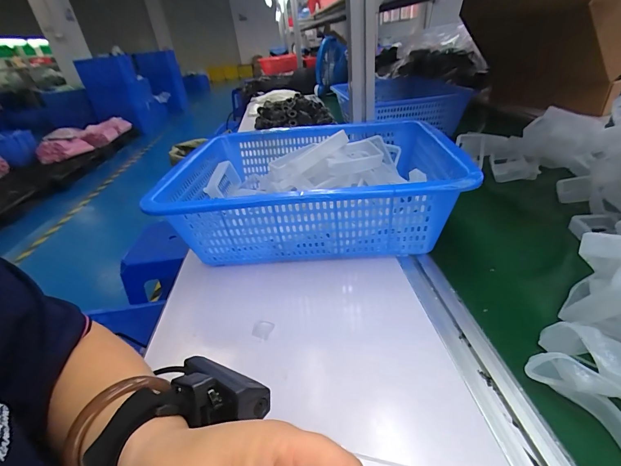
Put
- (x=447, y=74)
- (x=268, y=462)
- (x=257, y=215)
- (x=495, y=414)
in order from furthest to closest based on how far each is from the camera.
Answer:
(x=447, y=74)
(x=257, y=215)
(x=495, y=414)
(x=268, y=462)

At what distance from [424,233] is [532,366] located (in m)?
0.172

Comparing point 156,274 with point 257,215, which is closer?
point 257,215

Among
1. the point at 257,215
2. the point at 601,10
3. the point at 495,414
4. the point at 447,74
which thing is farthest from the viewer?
the point at 447,74

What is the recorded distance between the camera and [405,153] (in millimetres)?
588

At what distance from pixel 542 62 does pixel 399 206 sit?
3.480 ft

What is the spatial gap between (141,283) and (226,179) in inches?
26.16

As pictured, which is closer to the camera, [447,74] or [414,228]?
[414,228]

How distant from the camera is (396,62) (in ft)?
4.597

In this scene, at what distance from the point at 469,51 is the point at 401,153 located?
0.828m

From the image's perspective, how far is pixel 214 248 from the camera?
0.410 meters

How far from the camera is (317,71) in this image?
180.6cm

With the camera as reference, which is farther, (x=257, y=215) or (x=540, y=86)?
(x=540, y=86)

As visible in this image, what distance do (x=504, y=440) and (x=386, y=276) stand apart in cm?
18.9

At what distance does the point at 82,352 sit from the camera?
0.254 m

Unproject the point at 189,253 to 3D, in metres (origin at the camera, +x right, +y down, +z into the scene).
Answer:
(-0.164, 0.028, 0.428)

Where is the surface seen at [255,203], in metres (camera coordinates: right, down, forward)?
(-0.060, -0.032, 0.340)

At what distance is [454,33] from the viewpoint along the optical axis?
1.117 meters

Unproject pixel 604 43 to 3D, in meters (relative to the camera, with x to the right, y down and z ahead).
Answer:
(0.729, -0.471, 0.784)

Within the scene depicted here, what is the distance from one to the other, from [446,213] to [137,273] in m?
1.000

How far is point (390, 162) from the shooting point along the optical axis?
0.542 meters

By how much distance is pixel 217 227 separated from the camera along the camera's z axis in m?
0.381

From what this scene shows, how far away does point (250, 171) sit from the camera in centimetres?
62.1
